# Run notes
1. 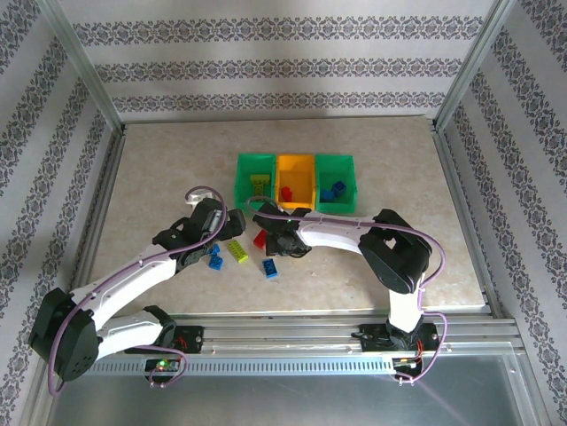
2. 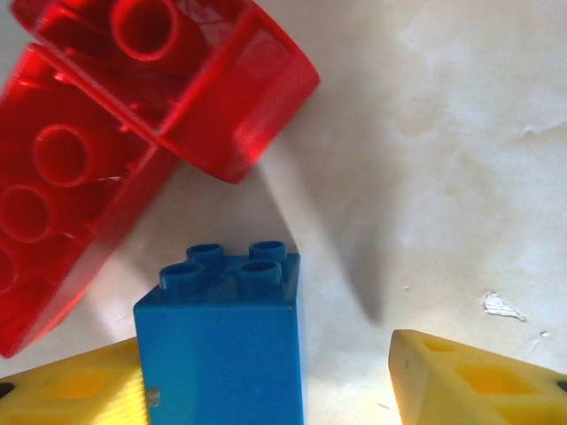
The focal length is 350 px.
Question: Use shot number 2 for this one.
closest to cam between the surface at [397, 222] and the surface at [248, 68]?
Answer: surface at [248, 68]

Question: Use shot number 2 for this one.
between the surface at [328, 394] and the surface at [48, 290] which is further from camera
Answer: surface at [328, 394]

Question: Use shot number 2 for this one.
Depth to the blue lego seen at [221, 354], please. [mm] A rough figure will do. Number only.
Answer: 64

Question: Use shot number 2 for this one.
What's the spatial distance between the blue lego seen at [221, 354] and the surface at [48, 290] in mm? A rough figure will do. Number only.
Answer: 46

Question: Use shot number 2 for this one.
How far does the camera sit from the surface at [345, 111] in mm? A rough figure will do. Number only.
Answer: 87

